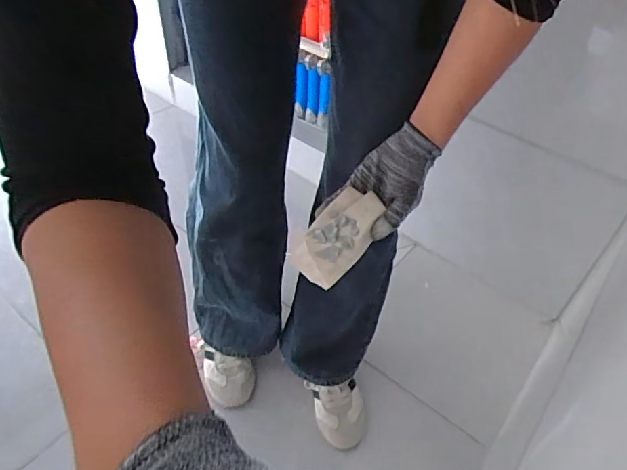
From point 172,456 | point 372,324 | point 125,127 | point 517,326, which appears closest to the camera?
point 172,456

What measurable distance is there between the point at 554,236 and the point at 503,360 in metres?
0.30

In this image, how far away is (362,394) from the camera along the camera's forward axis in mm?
885

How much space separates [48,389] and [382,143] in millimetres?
979

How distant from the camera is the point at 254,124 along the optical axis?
57.2 cm

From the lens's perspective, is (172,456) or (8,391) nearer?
(172,456)

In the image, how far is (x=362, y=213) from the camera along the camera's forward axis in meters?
0.54

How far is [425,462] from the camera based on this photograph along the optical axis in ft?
2.72

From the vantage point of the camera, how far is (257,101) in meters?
0.56

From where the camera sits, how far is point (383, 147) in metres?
0.55

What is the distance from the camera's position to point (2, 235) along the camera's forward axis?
124.8 cm

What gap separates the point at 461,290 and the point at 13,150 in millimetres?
1016

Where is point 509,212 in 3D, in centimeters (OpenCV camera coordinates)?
(46.4, -5.2, 108.5)

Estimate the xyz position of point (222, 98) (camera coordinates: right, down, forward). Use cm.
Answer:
(-10.5, -16.0, 55.4)

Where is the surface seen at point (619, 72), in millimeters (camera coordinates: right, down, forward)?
(507, -269, 752)

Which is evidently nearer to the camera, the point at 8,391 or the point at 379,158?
the point at 379,158

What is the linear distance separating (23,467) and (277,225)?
66.0 cm

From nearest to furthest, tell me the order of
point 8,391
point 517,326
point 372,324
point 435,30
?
point 435,30, point 372,324, point 8,391, point 517,326

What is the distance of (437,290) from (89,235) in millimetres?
998

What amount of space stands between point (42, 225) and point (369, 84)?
398mm

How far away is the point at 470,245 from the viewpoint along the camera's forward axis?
3.710ft

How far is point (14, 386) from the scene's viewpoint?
0.98m

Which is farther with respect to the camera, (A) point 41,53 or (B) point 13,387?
(B) point 13,387
